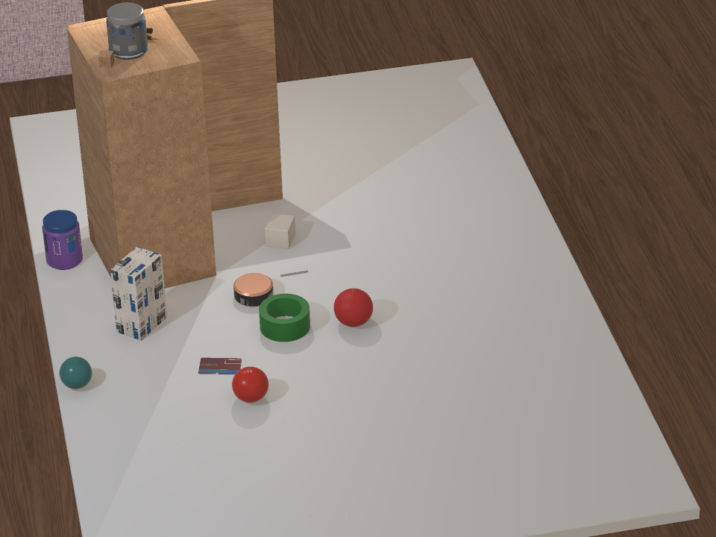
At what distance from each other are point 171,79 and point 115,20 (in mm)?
165

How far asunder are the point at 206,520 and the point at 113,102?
0.904 metres

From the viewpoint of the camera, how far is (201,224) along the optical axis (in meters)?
5.022

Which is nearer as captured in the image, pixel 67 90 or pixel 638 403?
pixel 638 403

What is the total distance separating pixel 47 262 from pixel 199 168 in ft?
1.487

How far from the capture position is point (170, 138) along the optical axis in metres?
4.873

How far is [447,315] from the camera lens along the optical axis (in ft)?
16.325

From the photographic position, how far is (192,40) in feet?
16.573

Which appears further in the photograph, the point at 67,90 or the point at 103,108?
the point at 67,90

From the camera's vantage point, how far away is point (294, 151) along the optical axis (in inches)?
217.17

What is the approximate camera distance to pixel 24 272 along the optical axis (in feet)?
20.554

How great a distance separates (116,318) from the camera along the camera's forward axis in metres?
4.930

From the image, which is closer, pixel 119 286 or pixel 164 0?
pixel 119 286

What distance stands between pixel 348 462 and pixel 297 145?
1170 mm

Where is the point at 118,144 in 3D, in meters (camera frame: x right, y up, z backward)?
(-0.496, 0.257, -4.832)

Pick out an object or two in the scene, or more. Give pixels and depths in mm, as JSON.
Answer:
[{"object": "can", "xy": [253, 289], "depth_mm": 5010}]

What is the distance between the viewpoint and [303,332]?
4.921 m

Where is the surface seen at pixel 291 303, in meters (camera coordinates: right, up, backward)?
(-0.140, -0.075, -4.964)
